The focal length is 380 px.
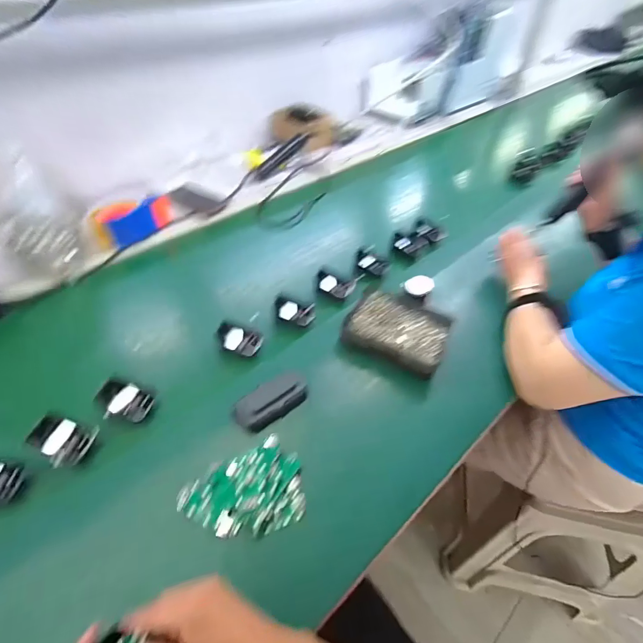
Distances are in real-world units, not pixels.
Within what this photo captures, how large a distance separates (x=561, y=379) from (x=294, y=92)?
1.22m

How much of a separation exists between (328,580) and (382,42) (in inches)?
58.84

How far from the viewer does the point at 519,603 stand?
1025 mm

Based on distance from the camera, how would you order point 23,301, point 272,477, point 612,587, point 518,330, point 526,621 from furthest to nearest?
point 526,621
point 612,587
point 23,301
point 518,330
point 272,477

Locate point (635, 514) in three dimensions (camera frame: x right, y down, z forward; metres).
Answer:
(0.562, 0.345, 0.685)

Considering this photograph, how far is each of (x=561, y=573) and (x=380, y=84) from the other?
63.54 inches

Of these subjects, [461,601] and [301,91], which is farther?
[301,91]

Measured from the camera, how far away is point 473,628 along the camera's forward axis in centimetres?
102.6

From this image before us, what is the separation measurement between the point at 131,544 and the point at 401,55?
59.27 inches

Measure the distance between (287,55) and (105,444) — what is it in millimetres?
1250

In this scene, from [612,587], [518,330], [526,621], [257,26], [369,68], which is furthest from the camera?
[369,68]

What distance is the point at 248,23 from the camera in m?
1.13

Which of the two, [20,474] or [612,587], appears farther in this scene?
[612,587]

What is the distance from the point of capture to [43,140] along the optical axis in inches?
31.02

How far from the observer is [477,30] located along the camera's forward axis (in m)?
1.19

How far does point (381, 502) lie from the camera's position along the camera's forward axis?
80.6 centimetres

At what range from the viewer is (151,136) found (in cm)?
95.0

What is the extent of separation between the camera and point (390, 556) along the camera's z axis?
1.06 metres

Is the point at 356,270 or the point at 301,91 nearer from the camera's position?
the point at 356,270

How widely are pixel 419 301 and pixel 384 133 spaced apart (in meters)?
0.74

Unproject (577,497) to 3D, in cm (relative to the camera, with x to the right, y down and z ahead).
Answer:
(43.6, 30.0, 65.3)

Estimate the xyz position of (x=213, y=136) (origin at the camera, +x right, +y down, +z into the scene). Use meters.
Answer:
(-0.290, -0.498, 1.029)

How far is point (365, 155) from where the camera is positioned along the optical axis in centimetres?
110.0
